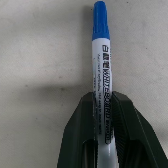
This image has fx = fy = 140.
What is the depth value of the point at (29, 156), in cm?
9.7cm.
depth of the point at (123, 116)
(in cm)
The depth is 6.7cm.
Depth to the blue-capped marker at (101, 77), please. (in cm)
Estimated at 9.2cm.
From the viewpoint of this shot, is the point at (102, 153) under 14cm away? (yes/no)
Yes
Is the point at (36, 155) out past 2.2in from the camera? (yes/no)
Yes
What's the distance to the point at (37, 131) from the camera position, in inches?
The camera is 3.9in from the point at (37, 131).
